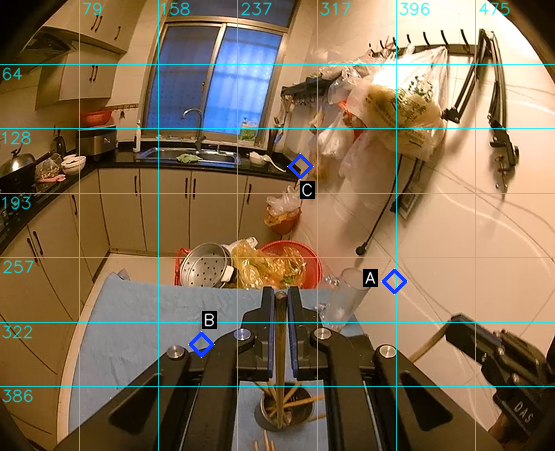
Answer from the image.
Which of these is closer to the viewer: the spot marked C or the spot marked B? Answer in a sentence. The spot marked B is closer to the camera.
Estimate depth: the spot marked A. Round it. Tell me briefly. Looks like 57 cm.
